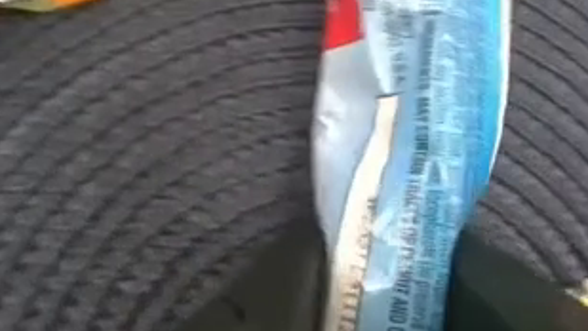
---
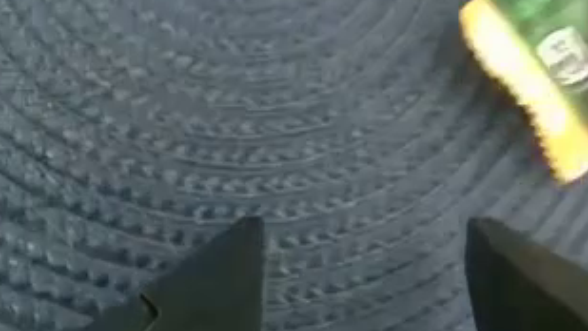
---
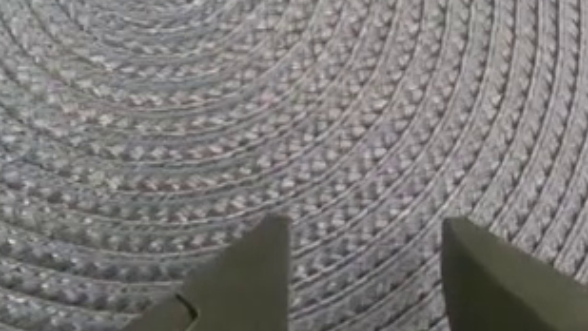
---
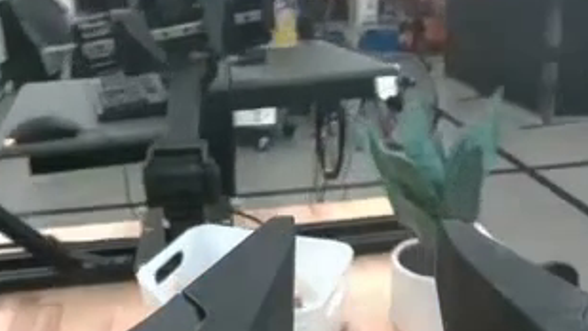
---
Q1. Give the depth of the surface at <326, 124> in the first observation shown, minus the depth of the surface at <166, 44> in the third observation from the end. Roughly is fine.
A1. -3 cm

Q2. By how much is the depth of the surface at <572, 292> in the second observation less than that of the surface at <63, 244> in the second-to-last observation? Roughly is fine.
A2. 4 cm

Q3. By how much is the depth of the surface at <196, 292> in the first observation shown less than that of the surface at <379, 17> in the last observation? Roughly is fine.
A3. 457 cm

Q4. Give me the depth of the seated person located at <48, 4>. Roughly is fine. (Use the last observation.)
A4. about 348 cm

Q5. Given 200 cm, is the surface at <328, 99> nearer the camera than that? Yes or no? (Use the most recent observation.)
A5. yes

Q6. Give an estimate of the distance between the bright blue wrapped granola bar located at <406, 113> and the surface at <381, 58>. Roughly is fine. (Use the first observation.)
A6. about 1 cm

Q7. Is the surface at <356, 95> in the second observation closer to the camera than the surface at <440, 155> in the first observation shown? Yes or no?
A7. no

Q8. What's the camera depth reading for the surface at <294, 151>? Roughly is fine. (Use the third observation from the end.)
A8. about 13 cm

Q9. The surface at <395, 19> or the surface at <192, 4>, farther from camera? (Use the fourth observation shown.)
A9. the surface at <395, 19>

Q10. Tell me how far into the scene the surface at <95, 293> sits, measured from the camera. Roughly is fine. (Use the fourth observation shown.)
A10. about 76 cm

